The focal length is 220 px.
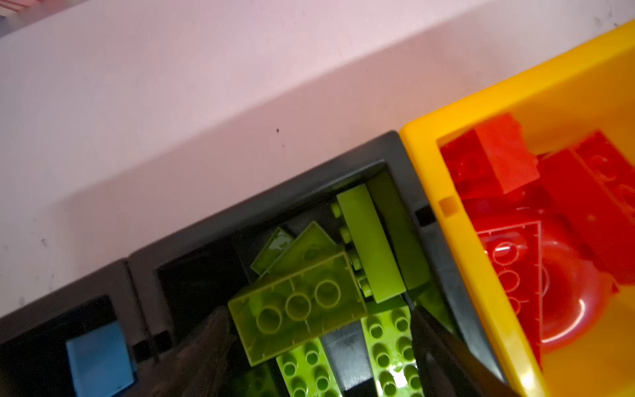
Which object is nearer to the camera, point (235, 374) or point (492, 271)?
point (492, 271)

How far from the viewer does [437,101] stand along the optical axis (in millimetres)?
172

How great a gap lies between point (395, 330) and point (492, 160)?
10.5 cm

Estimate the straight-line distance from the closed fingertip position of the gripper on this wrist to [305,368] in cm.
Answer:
7.7

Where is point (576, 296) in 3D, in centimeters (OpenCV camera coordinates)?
(14.8, 5.5, 12.8)

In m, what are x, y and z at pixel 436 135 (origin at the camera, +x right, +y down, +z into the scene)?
(0.047, -0.022, 0.089)

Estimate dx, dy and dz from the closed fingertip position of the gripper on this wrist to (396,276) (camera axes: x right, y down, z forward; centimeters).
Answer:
(4.5, -0.7, 3.6)

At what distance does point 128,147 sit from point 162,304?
0.14 metres

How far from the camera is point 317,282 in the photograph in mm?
114

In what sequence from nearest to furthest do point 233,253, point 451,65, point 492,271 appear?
point 492,271 < point 233,253 < point 451,65

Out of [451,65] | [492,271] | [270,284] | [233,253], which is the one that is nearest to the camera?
[492,271]

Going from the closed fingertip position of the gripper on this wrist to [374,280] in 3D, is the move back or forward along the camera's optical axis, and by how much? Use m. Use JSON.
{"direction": "forward", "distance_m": 0.036}

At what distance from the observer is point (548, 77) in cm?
9.3

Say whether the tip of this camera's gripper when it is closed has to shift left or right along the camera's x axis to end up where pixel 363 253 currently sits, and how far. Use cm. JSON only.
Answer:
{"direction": "right", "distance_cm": 2.7}

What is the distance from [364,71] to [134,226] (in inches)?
8.24

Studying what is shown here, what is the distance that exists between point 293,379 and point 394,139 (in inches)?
6.03

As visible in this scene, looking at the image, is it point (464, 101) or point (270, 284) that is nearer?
point (464, 101)

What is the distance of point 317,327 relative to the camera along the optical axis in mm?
109

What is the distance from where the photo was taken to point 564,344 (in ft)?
0.43

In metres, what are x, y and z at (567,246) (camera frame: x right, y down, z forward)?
(0.134, 0.026, 0.120)

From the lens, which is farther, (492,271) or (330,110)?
(330,110)

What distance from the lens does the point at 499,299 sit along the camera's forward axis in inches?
3.33

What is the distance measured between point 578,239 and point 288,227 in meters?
0.17

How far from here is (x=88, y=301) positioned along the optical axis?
0.09m

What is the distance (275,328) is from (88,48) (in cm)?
25.0

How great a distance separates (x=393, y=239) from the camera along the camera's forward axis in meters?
0.13

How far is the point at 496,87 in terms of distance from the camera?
0.299ft
